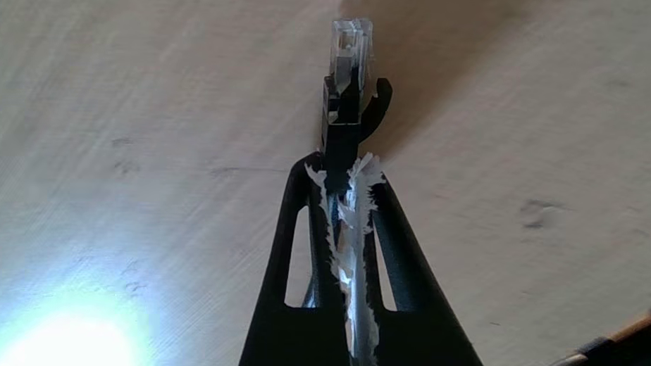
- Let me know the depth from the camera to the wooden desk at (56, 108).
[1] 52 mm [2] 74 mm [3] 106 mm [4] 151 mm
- 3
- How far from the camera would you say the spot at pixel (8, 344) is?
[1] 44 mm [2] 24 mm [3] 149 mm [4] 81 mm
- 3
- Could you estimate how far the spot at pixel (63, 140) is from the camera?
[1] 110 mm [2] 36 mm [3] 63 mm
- 1
